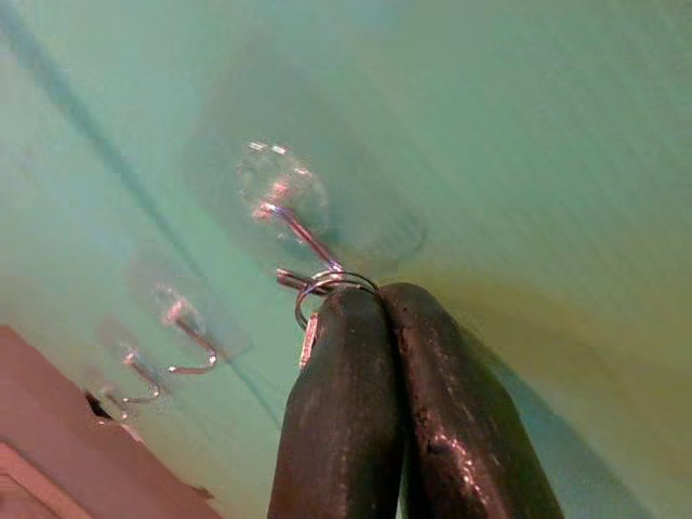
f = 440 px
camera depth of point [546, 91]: 2.9in
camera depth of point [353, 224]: 4.4in
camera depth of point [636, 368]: 3.6in
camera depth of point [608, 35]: 2.6in
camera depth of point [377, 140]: 3.8in
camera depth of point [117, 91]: 5.5in
